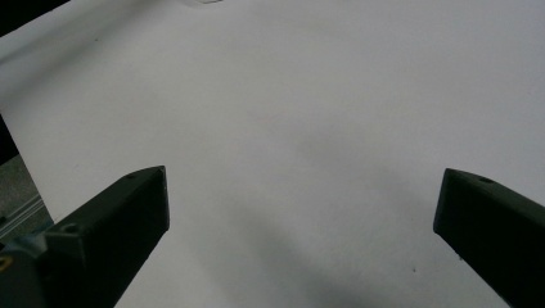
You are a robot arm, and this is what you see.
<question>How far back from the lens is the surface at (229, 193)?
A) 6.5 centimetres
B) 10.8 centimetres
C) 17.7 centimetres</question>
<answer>C</answer>
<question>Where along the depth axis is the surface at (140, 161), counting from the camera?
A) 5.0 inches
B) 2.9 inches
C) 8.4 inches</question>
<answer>C</answer>
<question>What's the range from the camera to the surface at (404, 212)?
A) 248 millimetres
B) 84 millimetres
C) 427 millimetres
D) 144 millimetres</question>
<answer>D</answer>
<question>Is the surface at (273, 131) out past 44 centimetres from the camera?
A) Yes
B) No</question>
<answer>B</answer>
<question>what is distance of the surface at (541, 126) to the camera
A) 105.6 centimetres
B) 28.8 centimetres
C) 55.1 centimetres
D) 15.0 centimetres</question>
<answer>D</answer>
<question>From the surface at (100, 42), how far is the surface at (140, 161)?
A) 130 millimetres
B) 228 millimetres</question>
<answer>B</answer>
